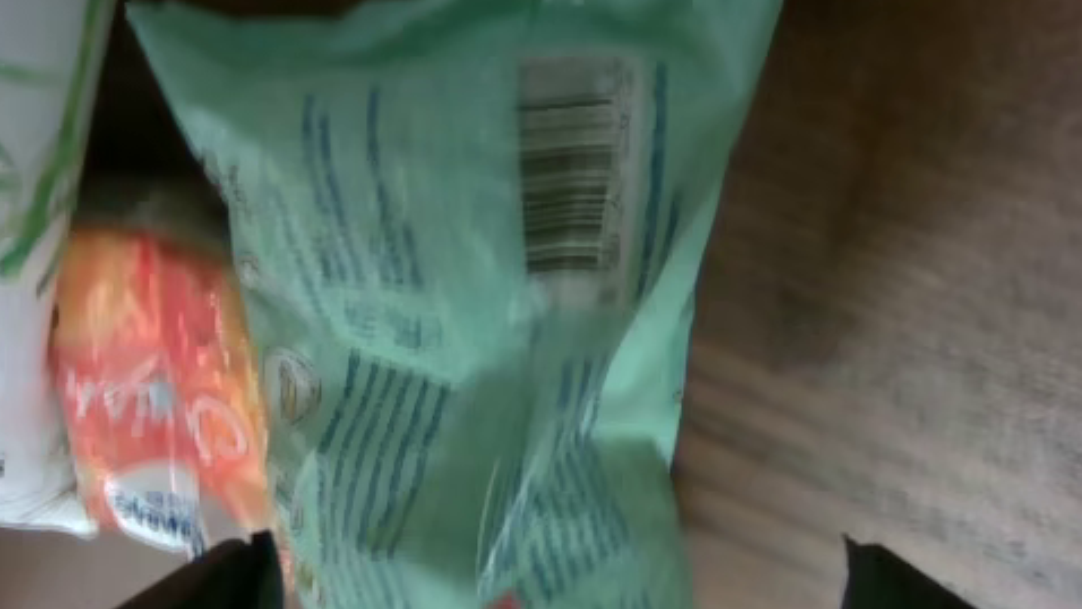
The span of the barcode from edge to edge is 0.4 in.
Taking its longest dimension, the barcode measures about 0.9 in.
